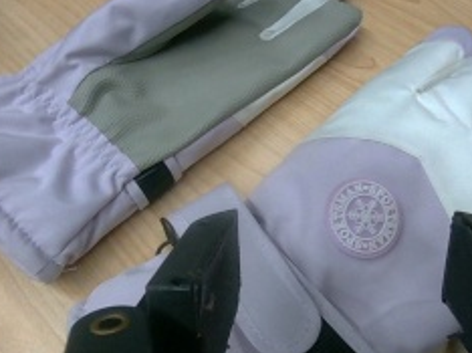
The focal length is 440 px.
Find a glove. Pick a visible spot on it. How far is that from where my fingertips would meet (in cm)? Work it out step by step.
Where the fingertips would meet: pixel (334, 251), depth ≈ 11.2 cm
Glove: pixel (61, 142), depth ≈ 19.8 cm
Forward = object depth - fingertip depth = 19.8 - 11.2 = 8.6 cm
Right of the fingertips ≈ -11.7 cm
Down from the fingertips ≈ -4.4 cm
Straight-line distance = √(forward² + right² + down²) = √(8.6² + (-11.7)² + (-4.4)²) = 15.2 cm
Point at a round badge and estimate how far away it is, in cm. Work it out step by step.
Pixel: (364, 218)
Opposite edges: (365, 180), (365, 257)
Span in pixels = 257 - 180 = 77 px
Actual span ≈ 2.9 cm
Distance from the camera = focal length × actual span / span in pixels = 440 × 2.9 / 77 = 16.6 cm
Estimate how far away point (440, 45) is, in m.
0.213
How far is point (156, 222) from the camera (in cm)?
21.0
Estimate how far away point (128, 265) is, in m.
0.201
